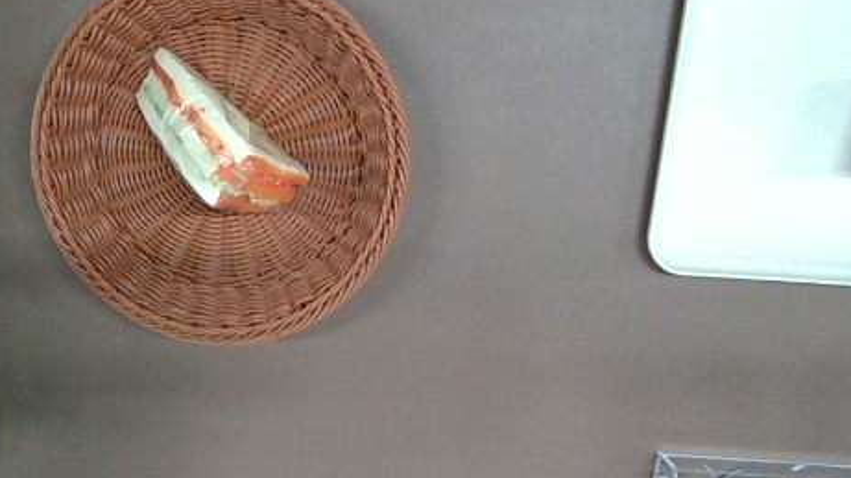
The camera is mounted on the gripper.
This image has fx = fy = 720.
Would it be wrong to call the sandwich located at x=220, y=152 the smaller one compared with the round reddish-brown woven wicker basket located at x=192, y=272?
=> no
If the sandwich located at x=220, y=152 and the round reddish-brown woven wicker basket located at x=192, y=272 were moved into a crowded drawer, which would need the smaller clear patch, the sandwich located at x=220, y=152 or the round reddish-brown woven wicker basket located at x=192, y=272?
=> the sandwich
